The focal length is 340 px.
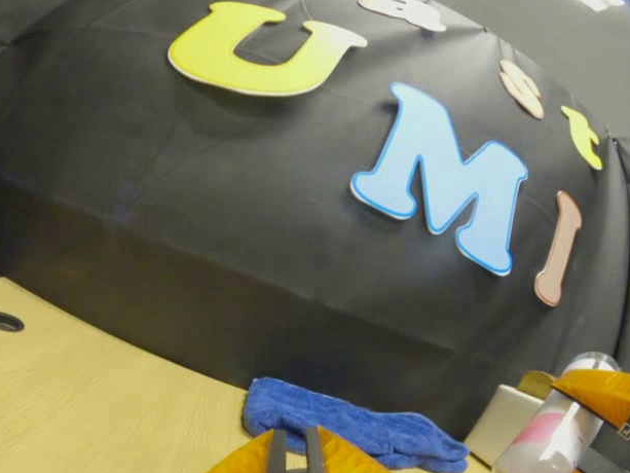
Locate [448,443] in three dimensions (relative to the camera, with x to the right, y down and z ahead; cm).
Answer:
(22.6, 36.1, 39.5)

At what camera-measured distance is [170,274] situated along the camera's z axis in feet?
1.496

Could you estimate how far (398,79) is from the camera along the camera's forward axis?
60.9cm

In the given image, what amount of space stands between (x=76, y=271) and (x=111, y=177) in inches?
7.13

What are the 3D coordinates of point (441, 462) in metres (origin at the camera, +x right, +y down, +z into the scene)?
(0.194, 0.354, 0.340)

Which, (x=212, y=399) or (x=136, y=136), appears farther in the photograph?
(x=136, y=136)

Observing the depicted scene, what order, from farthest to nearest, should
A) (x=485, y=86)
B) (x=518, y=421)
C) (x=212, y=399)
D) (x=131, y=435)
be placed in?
(x=485, y=86) > (x=518, y=421) > (x=212, y=399) > (x=131, y=435)

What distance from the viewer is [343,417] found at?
0.386 m

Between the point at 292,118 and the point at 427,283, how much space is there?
394mm

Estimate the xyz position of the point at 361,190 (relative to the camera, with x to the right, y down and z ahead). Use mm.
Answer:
(77, -88, 541)

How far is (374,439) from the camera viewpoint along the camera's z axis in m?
0.350

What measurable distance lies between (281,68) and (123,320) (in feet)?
1.836

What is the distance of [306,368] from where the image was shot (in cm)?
48.3

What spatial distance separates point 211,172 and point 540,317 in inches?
29.79

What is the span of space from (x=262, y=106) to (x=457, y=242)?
0.439 metres

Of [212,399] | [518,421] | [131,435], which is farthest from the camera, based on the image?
[518,421]

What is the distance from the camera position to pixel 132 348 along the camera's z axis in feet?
1.368

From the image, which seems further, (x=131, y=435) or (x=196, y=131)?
(x=196, y=131)

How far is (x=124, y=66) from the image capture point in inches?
18.04

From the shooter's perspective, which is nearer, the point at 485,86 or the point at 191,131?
the point at 191,131

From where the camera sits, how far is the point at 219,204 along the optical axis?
48.5 centimetres

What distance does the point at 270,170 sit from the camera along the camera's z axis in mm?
512

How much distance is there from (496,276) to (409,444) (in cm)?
40.4
